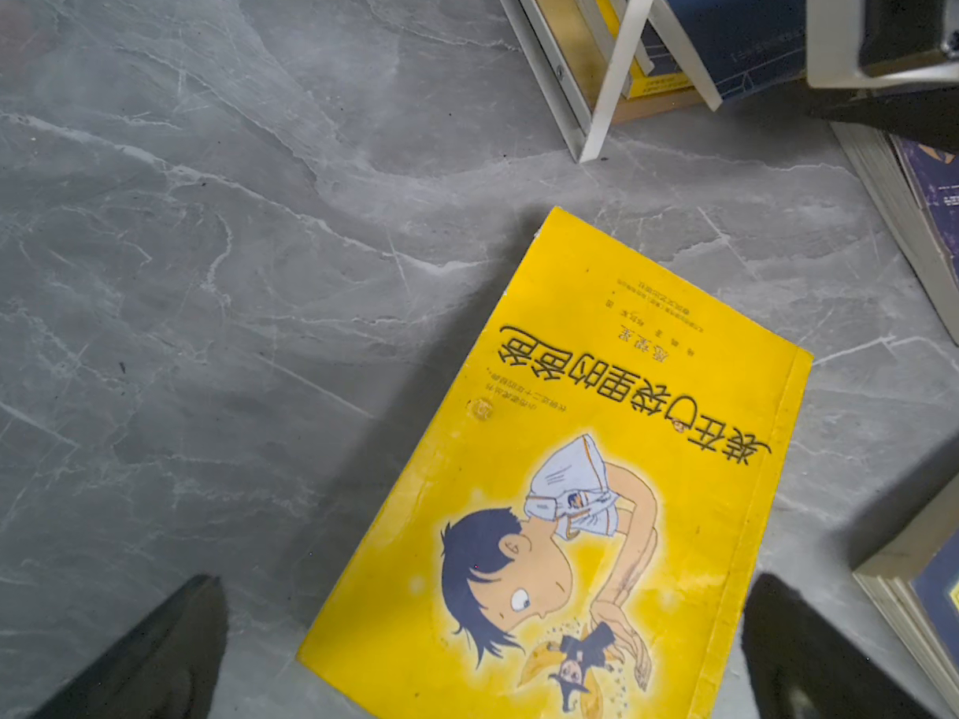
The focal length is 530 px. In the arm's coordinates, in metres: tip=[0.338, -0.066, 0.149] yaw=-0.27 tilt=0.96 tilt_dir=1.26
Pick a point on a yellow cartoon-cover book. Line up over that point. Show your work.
Yellow cartoon-cover book: at (526, 624)
Spot straight below the gripper: (465, 608)
Gap right in the picture ≈ 0.023 m
Gap up in the picture ≈ -0.005 m
Picture right, in the arm's axes = (cos(yaw), sin(yaw)) = (cos(-0.27), sin(-0.27)) = (0.964, -0.267)
Picture up, in the arm's axes = (-sin(yaw), cos(yaw)) = (0.267, 0.964)
Move = gap right × picture right + gap up × picture up = 0.023 × (0.964, -0.267) + (-0.005) × (0.267, 0.964) = (0.021, -0.011) m
Target = tip + move = (0.338, -0.066) + (0.021, -0.011) = (0.359, -0.077) m
Length of the move = √(0.021² + (-0.011)²) = 0.024 m
Lined up already (within 0.02 m)? 0.024 ≥ 0.02, so no
